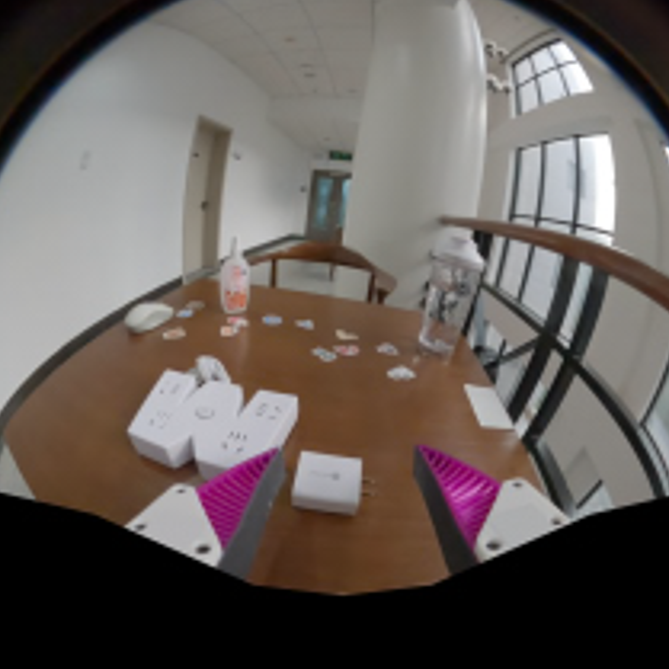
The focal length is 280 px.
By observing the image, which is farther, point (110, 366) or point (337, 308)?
point (337, 308)

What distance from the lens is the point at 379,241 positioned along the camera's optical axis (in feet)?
4.934

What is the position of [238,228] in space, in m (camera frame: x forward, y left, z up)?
(4.068, 1.536, 1.688)

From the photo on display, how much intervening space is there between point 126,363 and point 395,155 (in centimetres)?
157.0

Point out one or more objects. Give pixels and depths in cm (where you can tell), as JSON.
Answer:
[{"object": "white power strip", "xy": [248, 427], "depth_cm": 23.0}, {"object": "clear bottle", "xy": [452, 299]}, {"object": "pink bottle", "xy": [235, 283], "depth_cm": 49.8}, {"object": "white pillar", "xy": [401, 129], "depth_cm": 123.4}, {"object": "white charger", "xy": [328, 478], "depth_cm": 20.0}]

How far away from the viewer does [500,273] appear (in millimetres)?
5293

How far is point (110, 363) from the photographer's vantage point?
0.320 meters

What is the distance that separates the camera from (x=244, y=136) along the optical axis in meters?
3.367

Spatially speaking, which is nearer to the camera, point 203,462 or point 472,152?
point 203,462

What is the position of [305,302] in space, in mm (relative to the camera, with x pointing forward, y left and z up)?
(637, 66, 73)

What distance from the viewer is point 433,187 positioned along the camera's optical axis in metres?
1.296

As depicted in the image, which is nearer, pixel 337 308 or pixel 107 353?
pixel 107 353

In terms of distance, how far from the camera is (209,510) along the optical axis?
8.3 centimetres

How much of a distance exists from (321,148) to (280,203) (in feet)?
7.279

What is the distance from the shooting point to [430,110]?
111.9cm

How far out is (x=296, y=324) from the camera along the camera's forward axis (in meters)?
0.520

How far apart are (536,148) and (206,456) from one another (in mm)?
6973

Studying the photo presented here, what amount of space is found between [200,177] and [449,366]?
12.357 feet
